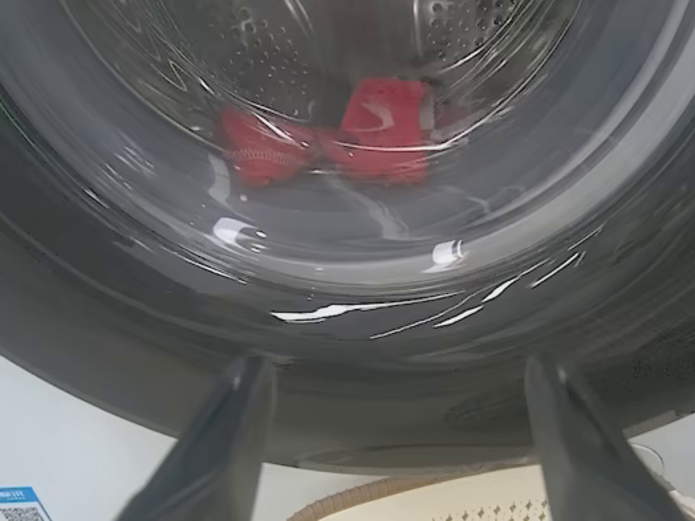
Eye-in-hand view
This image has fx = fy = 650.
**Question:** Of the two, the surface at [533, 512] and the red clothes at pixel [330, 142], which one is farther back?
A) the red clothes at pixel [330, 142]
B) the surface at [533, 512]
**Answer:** B

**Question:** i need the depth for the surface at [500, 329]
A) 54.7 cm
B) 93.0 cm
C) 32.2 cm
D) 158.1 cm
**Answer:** C

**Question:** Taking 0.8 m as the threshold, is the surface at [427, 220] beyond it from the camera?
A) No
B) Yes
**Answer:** A

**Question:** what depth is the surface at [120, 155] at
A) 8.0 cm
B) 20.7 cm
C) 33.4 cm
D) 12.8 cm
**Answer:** C

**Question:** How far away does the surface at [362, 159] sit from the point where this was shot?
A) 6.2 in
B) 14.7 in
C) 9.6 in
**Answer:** B

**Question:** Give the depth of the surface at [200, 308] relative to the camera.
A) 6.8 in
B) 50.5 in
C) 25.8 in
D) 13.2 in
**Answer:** D

